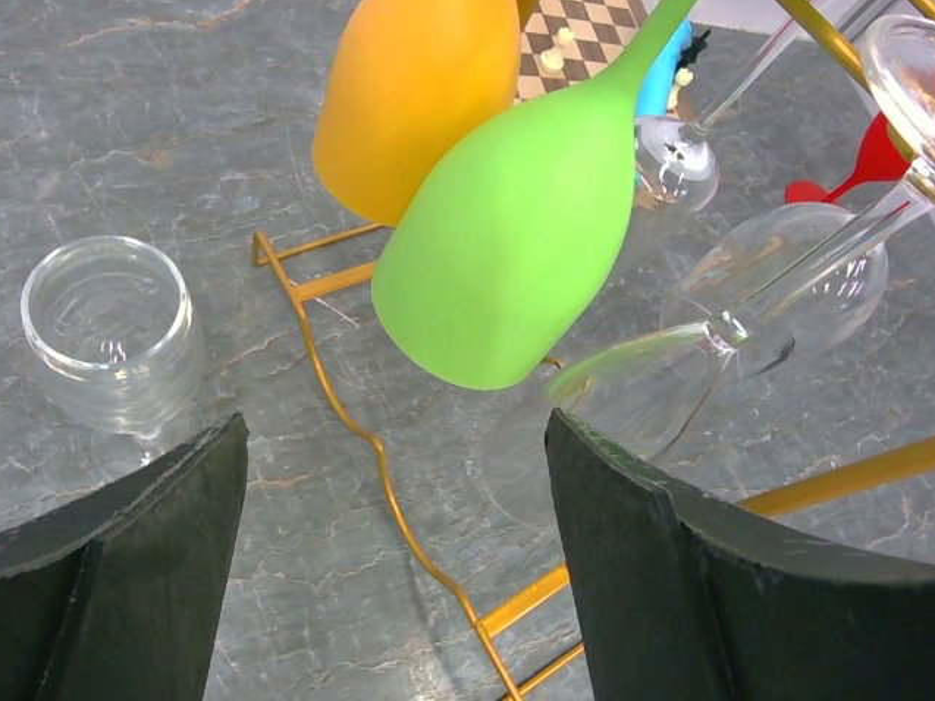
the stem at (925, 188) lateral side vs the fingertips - right
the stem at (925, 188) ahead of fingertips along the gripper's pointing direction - 3.8 cm
